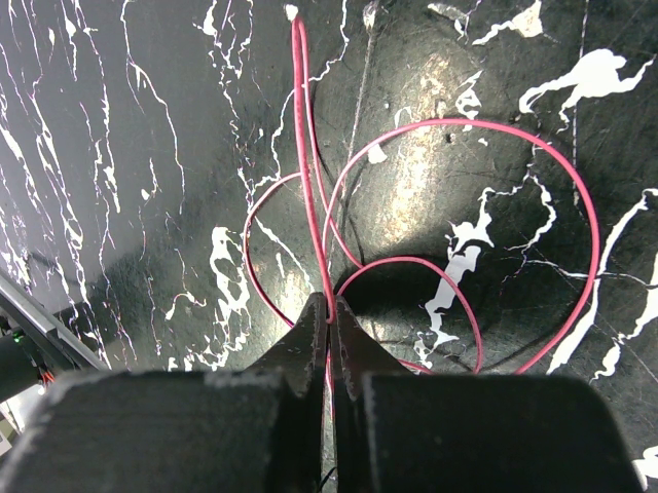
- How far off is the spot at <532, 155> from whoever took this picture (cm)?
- 9.6cm.
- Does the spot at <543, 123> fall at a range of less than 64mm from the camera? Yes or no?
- No.
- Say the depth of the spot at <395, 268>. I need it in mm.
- 131mm.
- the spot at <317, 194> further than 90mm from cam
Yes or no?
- Yes.
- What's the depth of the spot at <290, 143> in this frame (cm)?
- 13.7cm.
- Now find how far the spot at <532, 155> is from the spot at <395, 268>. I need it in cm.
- 5.3cm.
